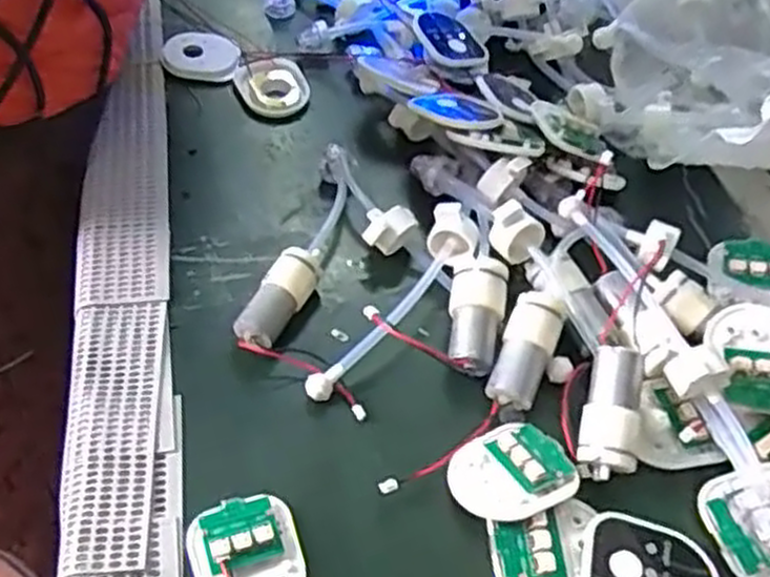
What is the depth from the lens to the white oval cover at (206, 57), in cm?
61.5
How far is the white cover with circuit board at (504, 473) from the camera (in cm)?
40.0
